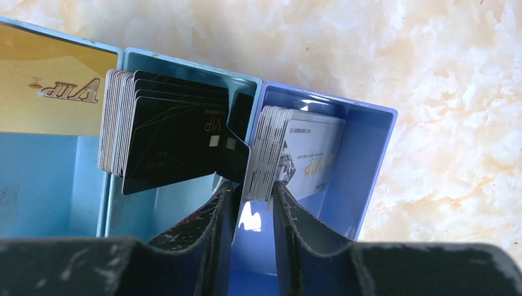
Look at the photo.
tool tip to the gold card @ <55, 92> (inches): 5
